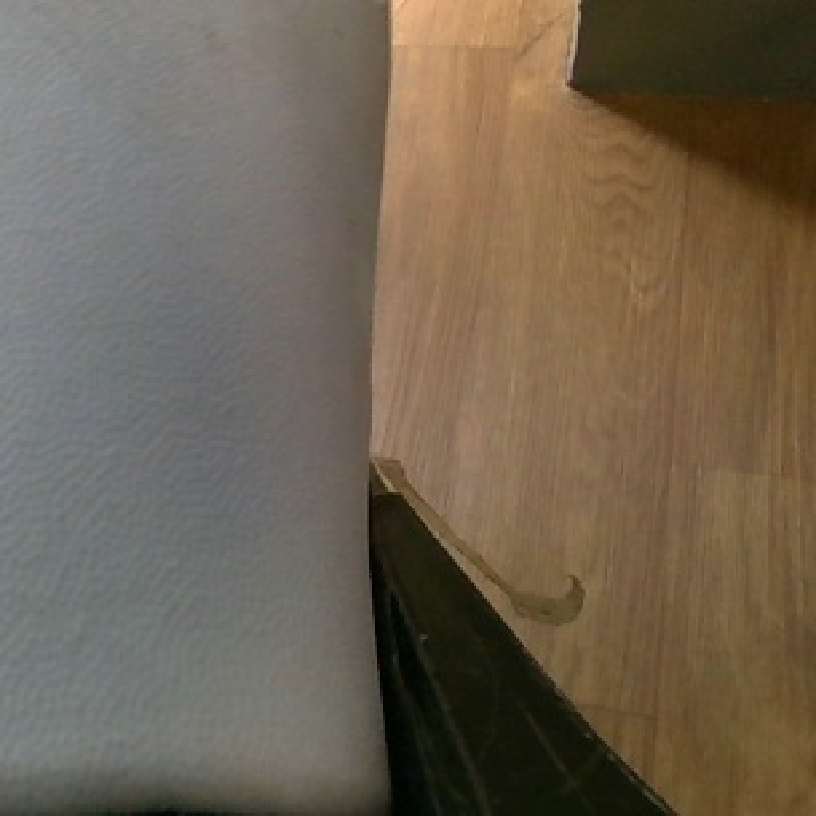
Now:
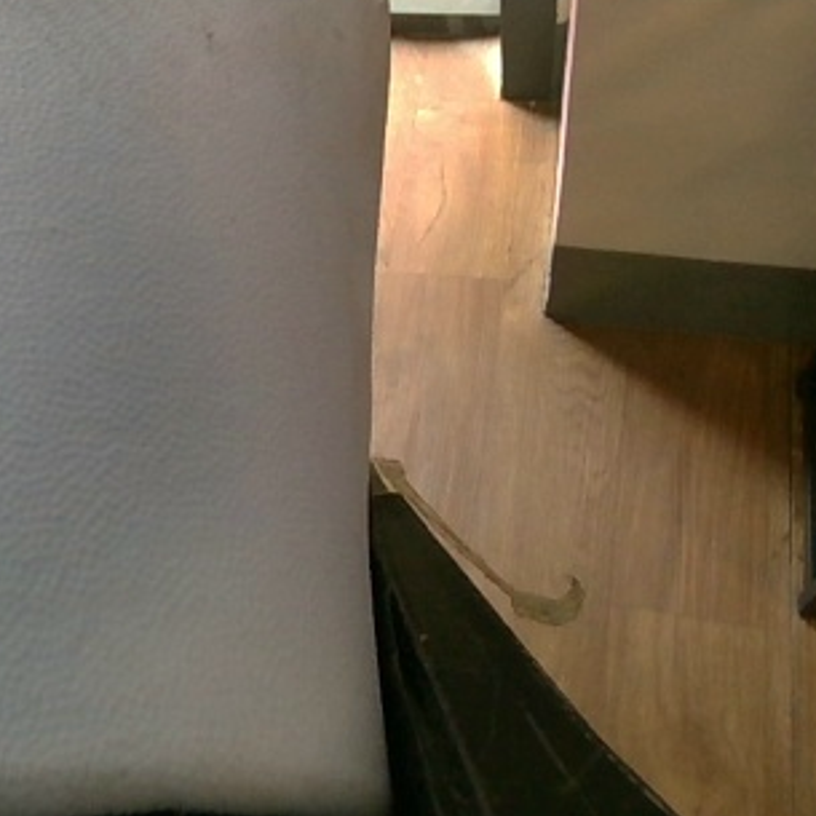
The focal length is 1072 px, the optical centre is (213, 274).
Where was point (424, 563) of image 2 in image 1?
on the gripper
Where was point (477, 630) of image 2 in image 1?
on the gripper
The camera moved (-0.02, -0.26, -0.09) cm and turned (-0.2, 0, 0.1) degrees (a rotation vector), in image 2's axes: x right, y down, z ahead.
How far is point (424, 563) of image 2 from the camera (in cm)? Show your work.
Match in image 1: it moves with the camera, so can't triangulate
Estimated depth ≈ 7.7 cm
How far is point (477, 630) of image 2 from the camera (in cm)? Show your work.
Match in image 1: it moves with the camera, so can't triangulate
Estimated depth ≈ 7.2 cm
